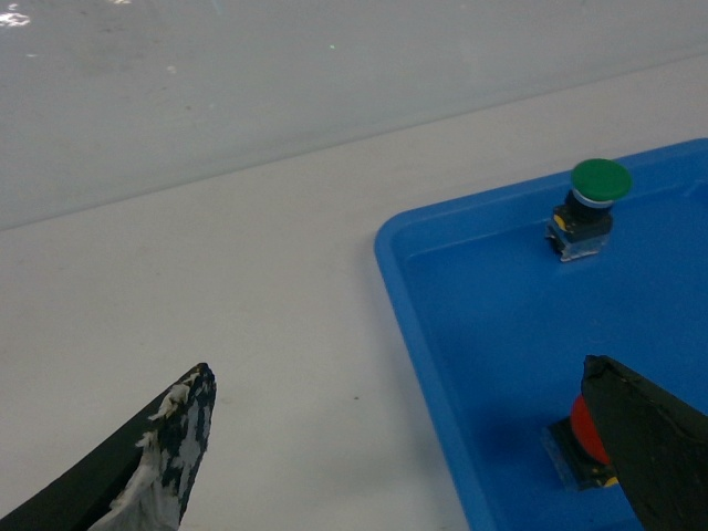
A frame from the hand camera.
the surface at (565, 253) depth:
33.9 cm
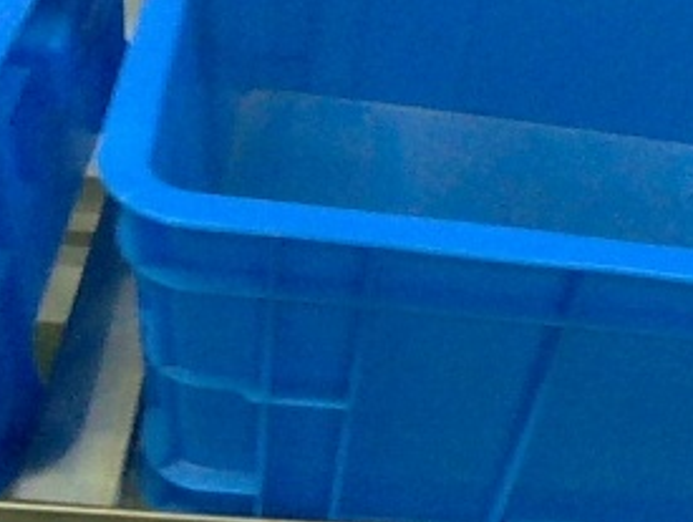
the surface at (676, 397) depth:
33.2 cm
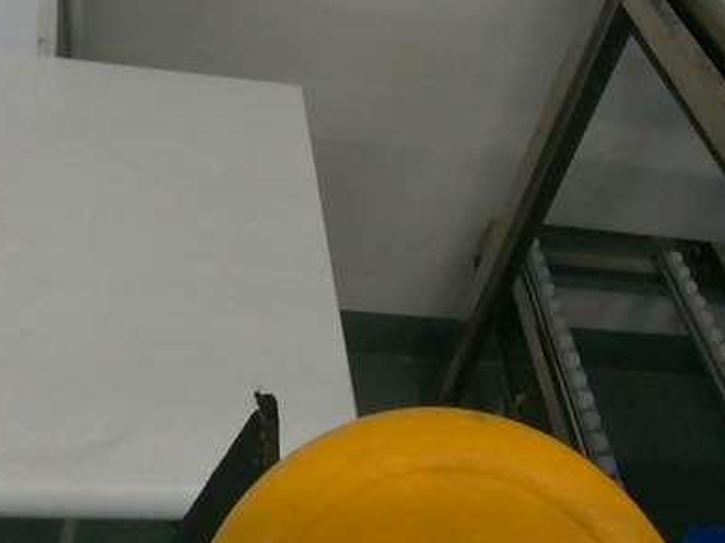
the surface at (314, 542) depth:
6.3 cm
